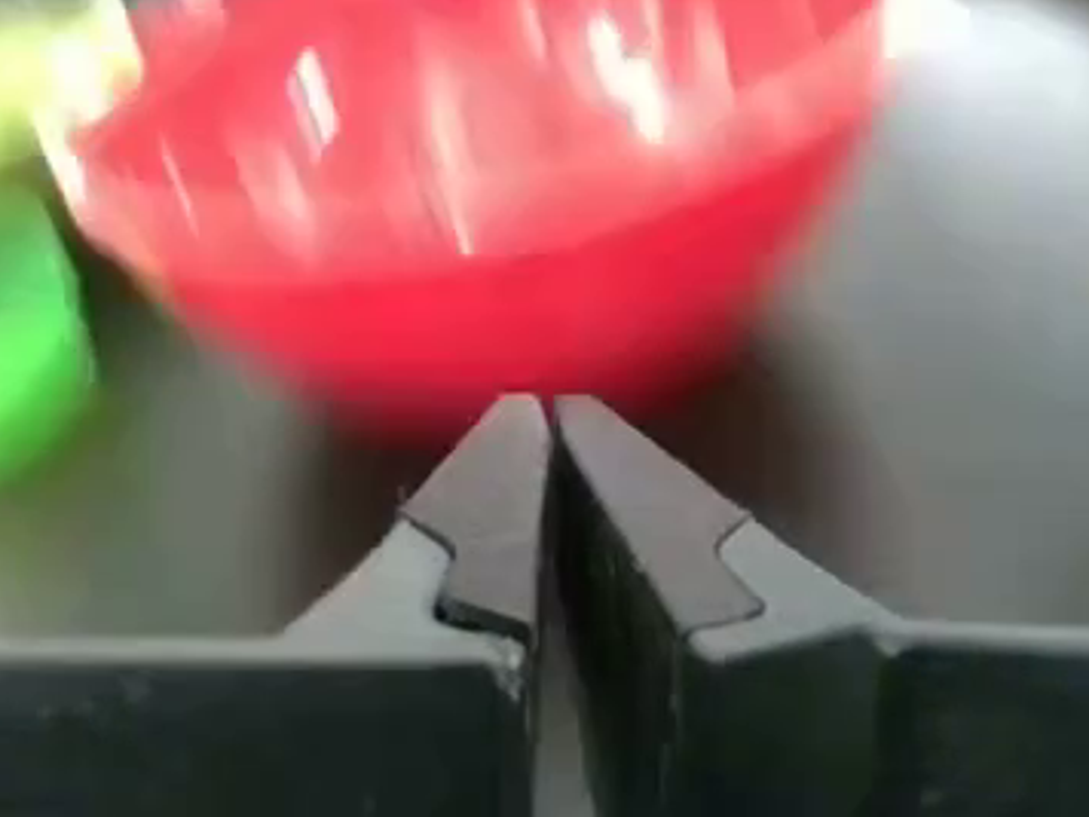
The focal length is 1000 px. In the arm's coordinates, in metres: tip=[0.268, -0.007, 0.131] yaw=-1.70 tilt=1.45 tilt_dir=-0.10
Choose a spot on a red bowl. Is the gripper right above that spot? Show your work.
Red bowl: pixel (497, 145)
Spot straight below the gripper: below the picture
Offset right in the picture ≈ -0.003 m
Offset up in the picture ≈ 0.286 m
Picture right, in the arm's axes = (cos(yaw), sin(yaw)) = (cos(-1.70), sin(-1.70)) = (-0.129, -0.992)
Picture up, in the arm's axes = (-sin(yaw), cos(yaw)) = (0.992, -0.129)
Move = offset right · picture right + offset up · picture up = -0.003 · (-0.129, -0.992) + 0.286 · (0.992, -0.129) = (0.284, -0.034) m
Target = tip + move = (0.268, -0.007) + (0.284, -0.034) = (0.552, -0.041) m
Distance to move = √(0.284² + (-0.034)²) = 0.286 m
Lined up (within 0.02 m)? 0.286 ≥ 0.02, so no
